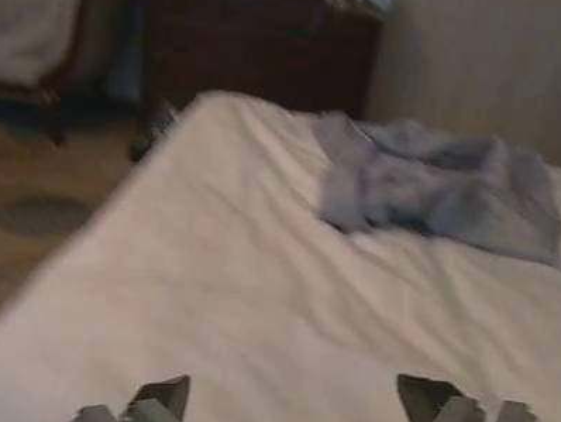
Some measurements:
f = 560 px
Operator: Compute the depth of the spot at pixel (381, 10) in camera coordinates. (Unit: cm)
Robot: 264.4 centimetres
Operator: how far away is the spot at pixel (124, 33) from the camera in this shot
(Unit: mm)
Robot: 3251 millimetres
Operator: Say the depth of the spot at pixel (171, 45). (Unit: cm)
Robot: 280.4 centimetres
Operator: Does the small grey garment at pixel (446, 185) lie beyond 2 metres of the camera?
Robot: No
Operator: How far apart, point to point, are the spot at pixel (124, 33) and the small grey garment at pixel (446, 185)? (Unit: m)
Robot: 2.819 metres
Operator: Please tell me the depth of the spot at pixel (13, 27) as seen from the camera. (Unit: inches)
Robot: 118.1 inches
